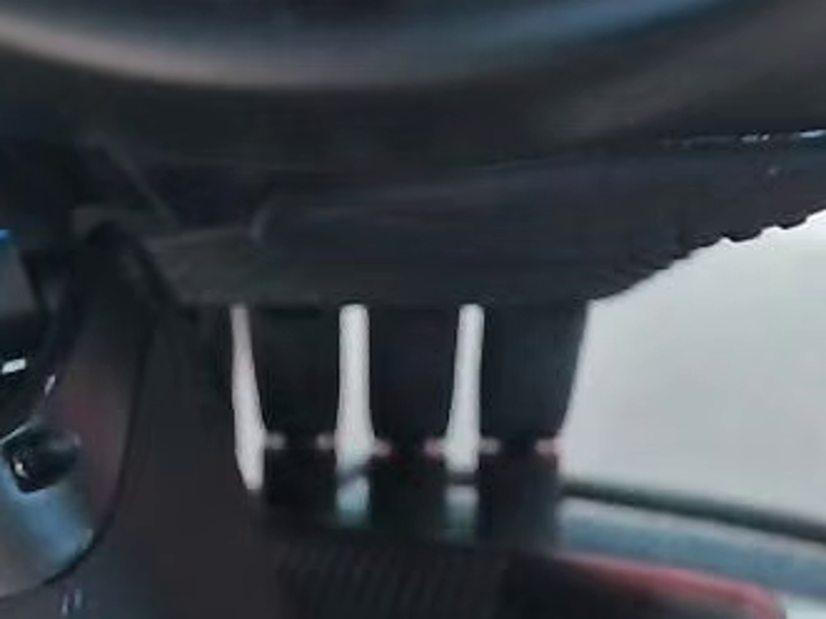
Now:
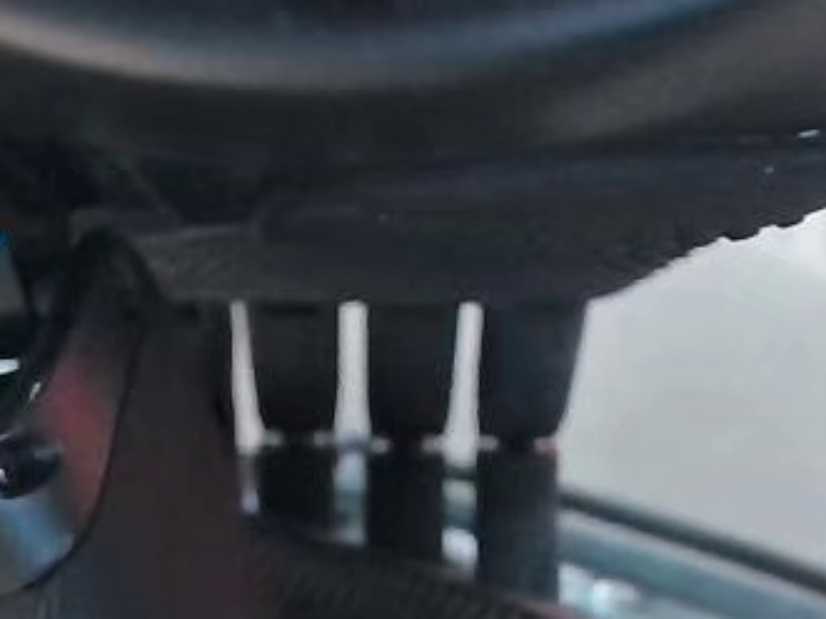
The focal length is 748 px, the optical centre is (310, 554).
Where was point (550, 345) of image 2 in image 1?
on the gripper
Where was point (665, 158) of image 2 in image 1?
on the gripper
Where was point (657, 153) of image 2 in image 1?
on the gripper
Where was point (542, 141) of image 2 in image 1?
on the gripper
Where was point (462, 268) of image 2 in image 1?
on the gripper
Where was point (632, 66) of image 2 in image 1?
on the gripper
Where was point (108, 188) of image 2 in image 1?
on the gripper
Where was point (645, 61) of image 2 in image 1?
on the gripper
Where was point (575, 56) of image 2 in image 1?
on the gripper
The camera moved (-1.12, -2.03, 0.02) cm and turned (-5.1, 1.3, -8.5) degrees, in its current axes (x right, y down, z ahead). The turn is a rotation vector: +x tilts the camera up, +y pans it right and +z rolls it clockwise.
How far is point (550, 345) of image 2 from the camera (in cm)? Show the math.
Match in image 1: it moves with the camera, so can't triangulate
Depth ~ 13.3 cm
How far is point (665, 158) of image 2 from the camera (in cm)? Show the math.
Match in image 1: it moves with the camera, so can't triangulate
Depth ~ 5.5 cm
